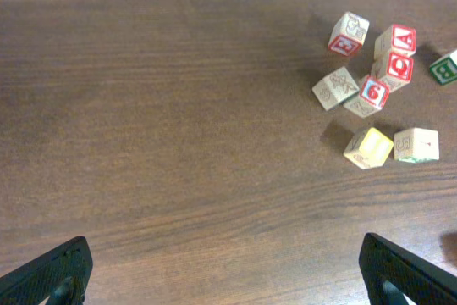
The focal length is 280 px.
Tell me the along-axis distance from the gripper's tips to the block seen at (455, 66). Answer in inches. 10.3
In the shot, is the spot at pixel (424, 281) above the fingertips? no
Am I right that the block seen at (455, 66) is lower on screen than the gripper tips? no
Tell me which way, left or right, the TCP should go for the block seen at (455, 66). right
